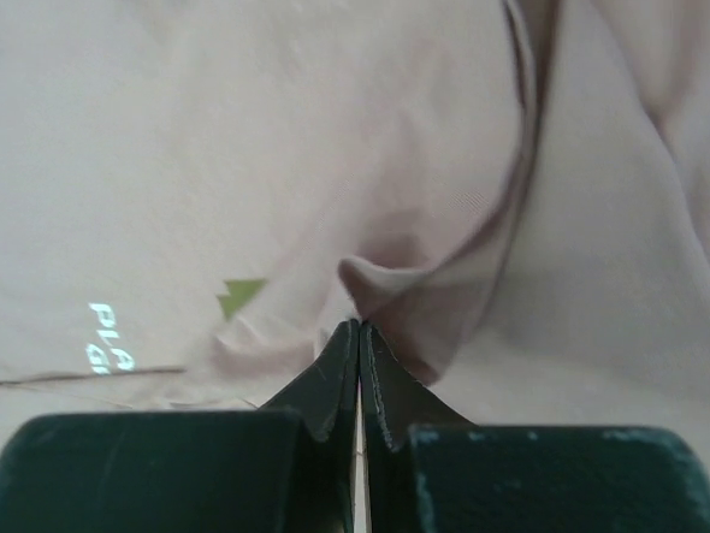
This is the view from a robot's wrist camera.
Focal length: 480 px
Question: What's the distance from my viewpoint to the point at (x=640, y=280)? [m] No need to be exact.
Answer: Looks like 0.13 meters.

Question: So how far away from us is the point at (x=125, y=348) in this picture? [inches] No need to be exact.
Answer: Around 9 inches.

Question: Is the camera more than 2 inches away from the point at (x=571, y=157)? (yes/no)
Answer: Yes

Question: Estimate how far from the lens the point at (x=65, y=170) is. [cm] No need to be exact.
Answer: It's about 21 centimeters away.

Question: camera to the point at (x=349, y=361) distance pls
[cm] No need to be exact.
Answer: It's 11 centimeters away.

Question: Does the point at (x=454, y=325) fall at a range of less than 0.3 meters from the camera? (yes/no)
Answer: Yes

